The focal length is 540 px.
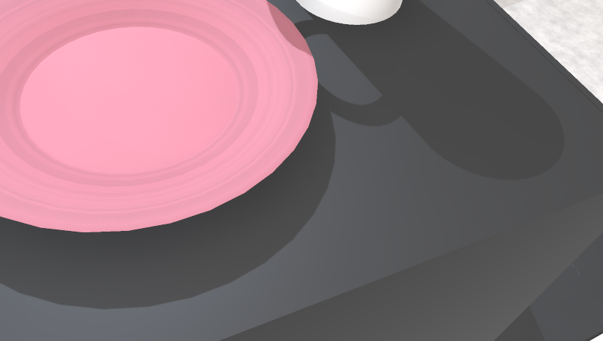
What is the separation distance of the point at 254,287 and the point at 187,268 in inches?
1.18

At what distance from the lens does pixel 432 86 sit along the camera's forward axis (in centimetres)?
31.9

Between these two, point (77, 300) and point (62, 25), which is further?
point (62, 25)

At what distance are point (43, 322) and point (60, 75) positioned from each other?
138mm

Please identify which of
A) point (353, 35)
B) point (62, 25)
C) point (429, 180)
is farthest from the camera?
point (353, 35)

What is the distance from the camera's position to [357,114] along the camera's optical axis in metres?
0.30

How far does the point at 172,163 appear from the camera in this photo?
0.852ft

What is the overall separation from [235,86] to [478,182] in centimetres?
13.9

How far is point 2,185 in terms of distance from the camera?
0.752 feet

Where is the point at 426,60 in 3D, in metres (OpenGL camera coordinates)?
(0.077, 0.068, -0.334)

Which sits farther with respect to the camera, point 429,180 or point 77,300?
point 429,180

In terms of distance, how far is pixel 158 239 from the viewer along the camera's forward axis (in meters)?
0.24

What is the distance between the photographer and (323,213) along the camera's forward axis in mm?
255

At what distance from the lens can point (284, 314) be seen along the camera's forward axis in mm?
222

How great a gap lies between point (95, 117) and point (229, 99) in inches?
2.70

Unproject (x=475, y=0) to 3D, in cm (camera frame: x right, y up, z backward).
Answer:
(12.3, 12.0, -38.1)

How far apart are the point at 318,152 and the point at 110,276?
0.382 ft

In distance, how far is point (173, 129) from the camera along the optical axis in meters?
0.27

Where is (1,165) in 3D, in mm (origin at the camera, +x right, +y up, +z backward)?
(-133, 2, -240)

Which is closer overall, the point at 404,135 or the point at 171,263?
the point at 171,263

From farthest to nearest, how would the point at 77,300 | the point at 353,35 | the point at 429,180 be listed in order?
the point at 353,35 → the point at 429,180 → the point at 77,300

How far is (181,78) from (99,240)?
0.343 feet

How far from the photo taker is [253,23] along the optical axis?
1.039 feet
